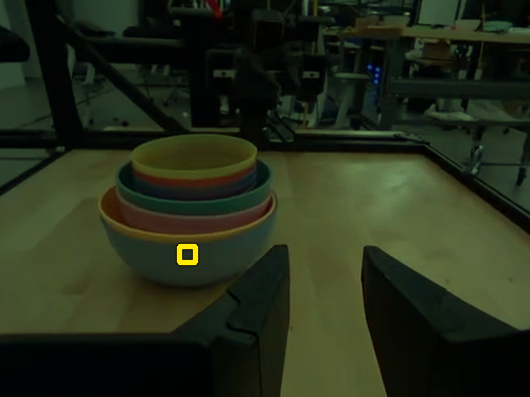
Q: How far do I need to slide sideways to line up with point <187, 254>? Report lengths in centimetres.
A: Estimate: 9.5 cm to the left.
